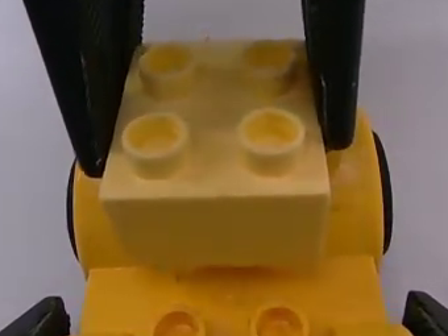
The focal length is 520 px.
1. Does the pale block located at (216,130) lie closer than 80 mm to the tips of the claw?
Yes.
